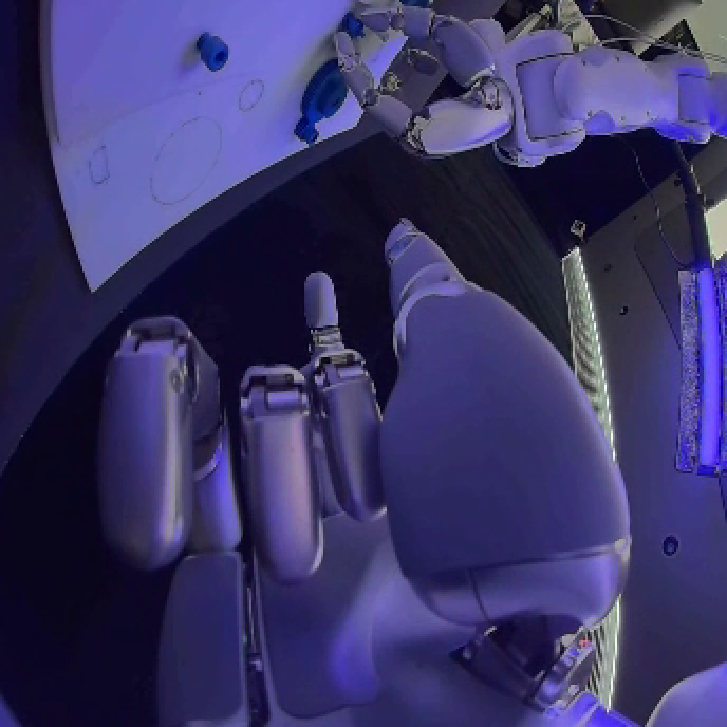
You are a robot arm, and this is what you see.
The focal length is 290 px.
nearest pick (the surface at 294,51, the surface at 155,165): the surface at 155,165
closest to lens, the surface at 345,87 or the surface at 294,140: the surface at 345,87
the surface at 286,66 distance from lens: 17 centimeters
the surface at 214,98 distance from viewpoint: 15 centimeters
